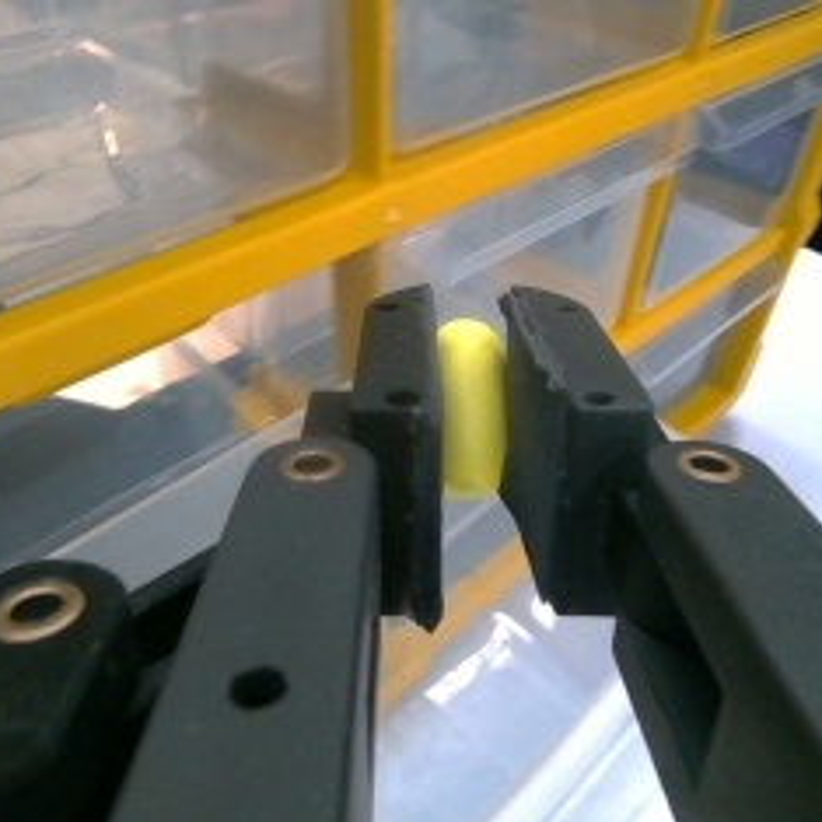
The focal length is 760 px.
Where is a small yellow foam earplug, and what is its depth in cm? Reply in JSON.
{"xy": [470, 348], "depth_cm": 11.3}
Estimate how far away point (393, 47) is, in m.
0.138
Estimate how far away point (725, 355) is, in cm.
39.5
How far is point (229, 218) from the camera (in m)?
0.138
